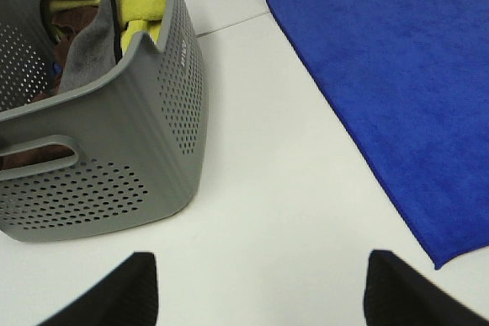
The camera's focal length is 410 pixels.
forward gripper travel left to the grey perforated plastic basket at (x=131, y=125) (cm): 24.5
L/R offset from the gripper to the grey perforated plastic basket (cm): left by 10.6
